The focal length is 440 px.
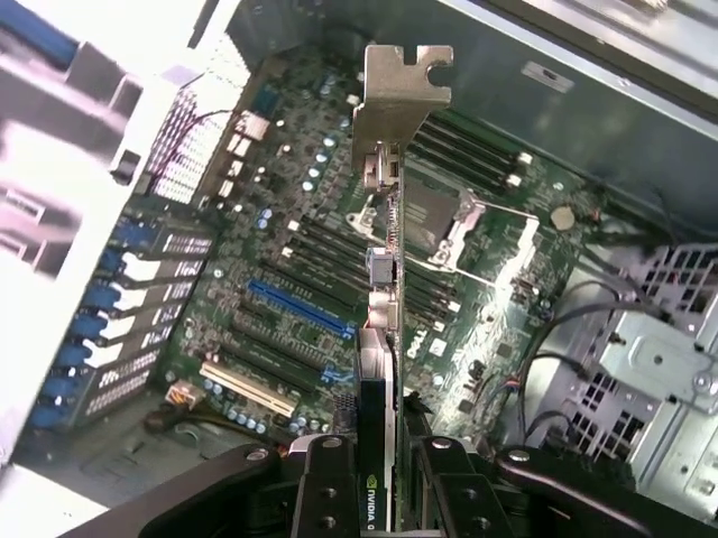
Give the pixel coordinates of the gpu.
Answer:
[381,335]

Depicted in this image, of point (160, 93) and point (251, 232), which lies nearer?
point (160, 93)

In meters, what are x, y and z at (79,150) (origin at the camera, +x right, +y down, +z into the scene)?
(-0.251, -0.111, 0.394)

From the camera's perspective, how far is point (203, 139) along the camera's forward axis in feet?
1.14

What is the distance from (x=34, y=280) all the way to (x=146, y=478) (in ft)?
0.79

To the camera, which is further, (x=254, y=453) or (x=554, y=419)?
(x=554, y=419)

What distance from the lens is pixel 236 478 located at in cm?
9.0

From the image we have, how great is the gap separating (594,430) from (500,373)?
0.08 m

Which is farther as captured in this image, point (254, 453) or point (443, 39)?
point (443, 39)

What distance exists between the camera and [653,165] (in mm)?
297

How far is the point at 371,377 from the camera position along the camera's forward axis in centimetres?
13.6

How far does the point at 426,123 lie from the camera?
37.1 cm

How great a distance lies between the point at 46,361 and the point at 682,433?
0.40 m

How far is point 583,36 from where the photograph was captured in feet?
0.74

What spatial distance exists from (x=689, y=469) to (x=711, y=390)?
5.7cm

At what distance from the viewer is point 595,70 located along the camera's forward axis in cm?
22.7

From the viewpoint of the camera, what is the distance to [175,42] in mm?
243

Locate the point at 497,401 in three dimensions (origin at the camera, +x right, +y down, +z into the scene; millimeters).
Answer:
(121, 111, 382)
